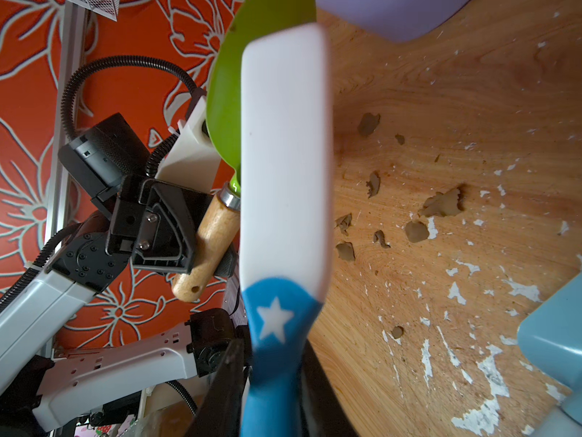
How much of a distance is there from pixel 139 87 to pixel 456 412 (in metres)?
0.706

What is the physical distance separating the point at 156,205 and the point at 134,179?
0.132 feet

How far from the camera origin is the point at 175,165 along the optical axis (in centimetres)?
20.8

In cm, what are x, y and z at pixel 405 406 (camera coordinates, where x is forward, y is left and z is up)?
(24.5, -10.7, -16.6)

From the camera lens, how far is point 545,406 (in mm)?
174

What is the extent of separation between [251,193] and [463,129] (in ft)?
0.800

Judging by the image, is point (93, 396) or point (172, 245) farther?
point (93, 396)

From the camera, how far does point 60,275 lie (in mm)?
238

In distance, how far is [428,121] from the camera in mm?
261

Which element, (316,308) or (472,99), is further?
(472,99)

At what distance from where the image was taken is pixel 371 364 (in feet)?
0.919

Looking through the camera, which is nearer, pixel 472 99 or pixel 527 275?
pixel 527 275

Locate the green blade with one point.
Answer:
(223, 94)

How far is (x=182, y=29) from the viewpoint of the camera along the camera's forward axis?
21.15 inches

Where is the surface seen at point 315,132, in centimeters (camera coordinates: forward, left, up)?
(6.5, -0.6, 2.1)

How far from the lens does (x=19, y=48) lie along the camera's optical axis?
0.411 meters

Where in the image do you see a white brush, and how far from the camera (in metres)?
[284, 151], 0.067 metres

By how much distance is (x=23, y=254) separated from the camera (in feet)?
1.575

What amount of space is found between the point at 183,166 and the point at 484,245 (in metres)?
0.258
